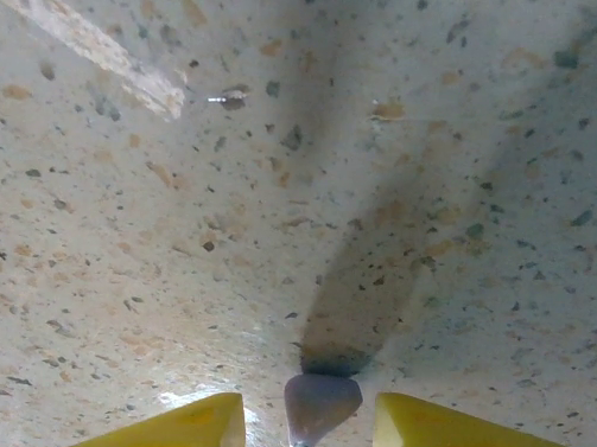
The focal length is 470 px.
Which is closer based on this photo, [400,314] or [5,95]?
[5,95]

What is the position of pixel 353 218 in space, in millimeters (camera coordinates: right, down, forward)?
(9, -1, 75)

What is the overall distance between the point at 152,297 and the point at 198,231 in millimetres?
21

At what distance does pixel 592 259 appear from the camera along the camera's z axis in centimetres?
7.6

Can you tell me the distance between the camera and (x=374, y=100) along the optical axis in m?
0.063

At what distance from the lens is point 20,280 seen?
0.090 metres

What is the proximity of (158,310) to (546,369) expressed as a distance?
0.081m

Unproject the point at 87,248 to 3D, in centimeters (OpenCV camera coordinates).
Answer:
(-3.8, 0.5, 8.3)

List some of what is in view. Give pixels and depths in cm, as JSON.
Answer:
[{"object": "loose earbud", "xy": [321, 408], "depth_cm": 8.9}]

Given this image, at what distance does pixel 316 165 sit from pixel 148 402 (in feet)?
0.265

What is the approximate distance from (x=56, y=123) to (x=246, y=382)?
67mm

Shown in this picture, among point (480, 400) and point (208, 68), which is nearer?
point (208, 68)

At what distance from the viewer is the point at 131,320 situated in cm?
9.5

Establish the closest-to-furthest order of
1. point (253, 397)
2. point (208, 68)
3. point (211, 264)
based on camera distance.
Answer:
point (208, 68) < point (211, 264) < point (253, 397)

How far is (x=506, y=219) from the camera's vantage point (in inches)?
2.86

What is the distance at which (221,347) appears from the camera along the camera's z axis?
0.323 feet

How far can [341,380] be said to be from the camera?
0.098 m

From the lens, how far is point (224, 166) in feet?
0.232
